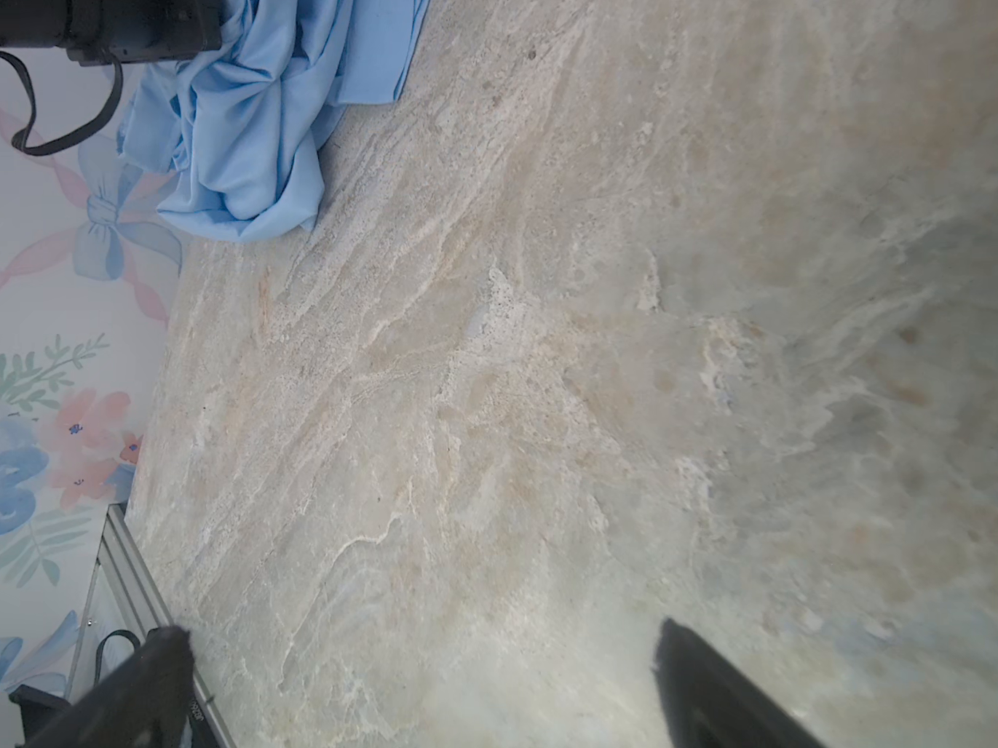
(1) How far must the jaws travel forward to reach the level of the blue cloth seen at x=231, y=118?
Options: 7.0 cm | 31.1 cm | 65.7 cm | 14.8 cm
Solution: 31.1 cm
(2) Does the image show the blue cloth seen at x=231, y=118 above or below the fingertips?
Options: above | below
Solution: above
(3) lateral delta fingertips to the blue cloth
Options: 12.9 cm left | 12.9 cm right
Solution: 12.9 cm left
